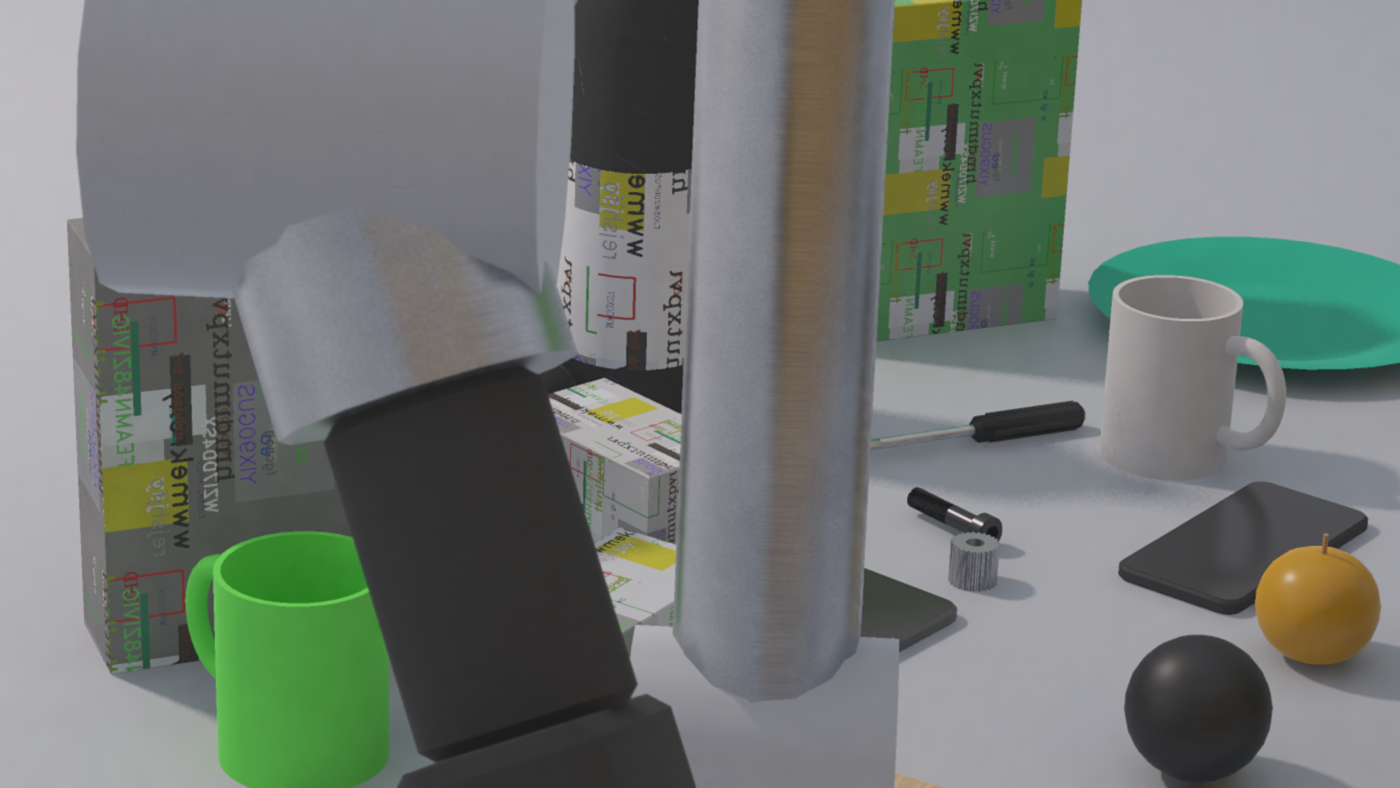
the gear near [973, 562] depth from viewpoint: 1.66 m
farther object (the ball near [1198, 708] | the plate near [1283, 295]): The plate
depth of point [1027, 242]: 2.00 m
camera depth of point [790, 403]: 1.17 m
farther one between point [598, 550] and point [338, 12]: Point [598, 550]
distant one of the bolt near [954, 514], point [396, 562]: The bolt near [954, 514]
